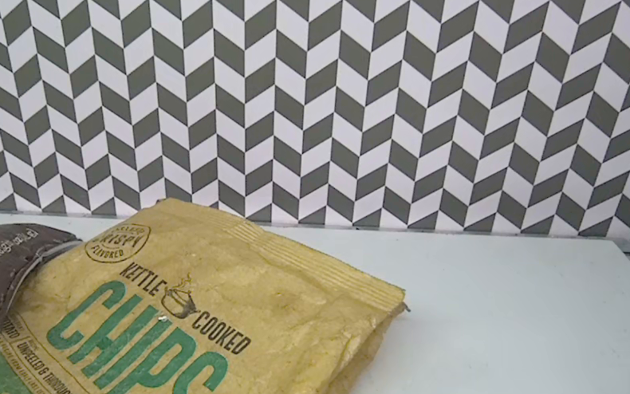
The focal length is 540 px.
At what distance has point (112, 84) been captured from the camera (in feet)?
1.46

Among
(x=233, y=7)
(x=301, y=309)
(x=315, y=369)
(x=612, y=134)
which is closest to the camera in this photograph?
(x=315, y=369)

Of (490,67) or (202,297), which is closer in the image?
(202,297)

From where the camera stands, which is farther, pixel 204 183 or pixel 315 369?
pixel 204 183

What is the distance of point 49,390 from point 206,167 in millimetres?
255

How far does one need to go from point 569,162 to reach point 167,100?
34.0cm

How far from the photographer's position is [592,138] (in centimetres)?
49.6

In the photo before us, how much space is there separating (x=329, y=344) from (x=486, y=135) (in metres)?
0.26

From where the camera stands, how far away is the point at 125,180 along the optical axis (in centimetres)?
48.1

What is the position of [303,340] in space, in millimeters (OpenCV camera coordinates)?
(-8, 77, 303)

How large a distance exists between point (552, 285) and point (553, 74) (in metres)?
0.15

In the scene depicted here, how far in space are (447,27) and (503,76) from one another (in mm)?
60

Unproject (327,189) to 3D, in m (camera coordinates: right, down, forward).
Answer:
(0.007, -0.004, 0.495)

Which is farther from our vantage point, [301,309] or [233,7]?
[233,7]

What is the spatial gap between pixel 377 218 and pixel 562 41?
18.6 centimetres

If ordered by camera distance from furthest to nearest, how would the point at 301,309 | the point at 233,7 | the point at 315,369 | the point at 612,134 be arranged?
the point at 612,134, the point at 233,7, the point at 301,309, the point at 315,369

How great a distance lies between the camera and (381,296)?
1.117ft

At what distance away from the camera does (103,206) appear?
490mm

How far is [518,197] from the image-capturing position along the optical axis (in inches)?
20.14

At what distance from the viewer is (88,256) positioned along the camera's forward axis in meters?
0.35

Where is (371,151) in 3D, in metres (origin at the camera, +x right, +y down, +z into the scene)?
(0.043, -0.034, 0.485)

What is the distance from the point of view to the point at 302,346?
300 millimetres

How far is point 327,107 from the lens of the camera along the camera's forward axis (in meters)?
0.47
